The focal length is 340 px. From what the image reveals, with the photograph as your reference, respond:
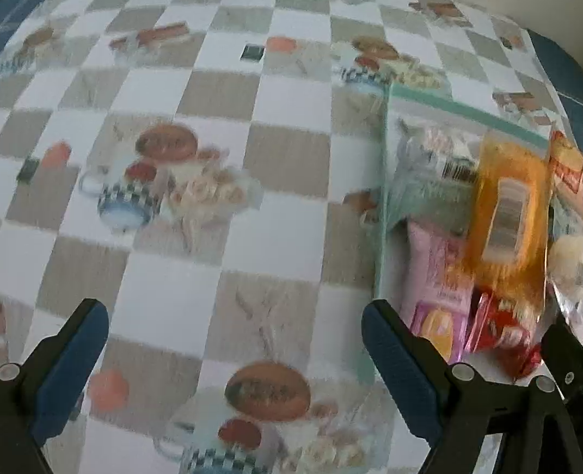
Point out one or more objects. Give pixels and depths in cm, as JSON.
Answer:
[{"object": "tray", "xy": [384, 185], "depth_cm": 22.4}, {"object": "orange packet", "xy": [506, 211], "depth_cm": 16.8}]

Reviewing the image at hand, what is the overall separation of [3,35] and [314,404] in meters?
0.618

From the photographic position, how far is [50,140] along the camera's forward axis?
9.50 inches

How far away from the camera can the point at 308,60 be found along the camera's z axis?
0.300 m

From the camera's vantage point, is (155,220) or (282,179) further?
(282,179)

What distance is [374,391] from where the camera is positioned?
0.204 metres

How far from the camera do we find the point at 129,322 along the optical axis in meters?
0.201

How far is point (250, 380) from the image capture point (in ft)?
0.652

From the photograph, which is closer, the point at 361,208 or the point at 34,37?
the point at 361,208

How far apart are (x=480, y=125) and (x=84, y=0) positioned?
0.541 meters

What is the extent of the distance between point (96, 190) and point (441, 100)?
308 millimetres

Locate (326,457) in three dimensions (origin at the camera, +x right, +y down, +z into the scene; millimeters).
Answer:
(29, 143, 183)

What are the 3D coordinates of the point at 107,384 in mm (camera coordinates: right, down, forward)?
(-117, 102, 183)

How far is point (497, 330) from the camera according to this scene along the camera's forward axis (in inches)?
7.42

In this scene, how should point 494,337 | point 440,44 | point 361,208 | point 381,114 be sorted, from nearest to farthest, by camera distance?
point 494,337 < point 361,208 < point 381,114 < point 440,44

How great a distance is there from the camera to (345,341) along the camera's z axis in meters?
0.214

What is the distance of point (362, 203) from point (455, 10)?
39.2 centimetres

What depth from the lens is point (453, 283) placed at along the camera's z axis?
19.2 cm
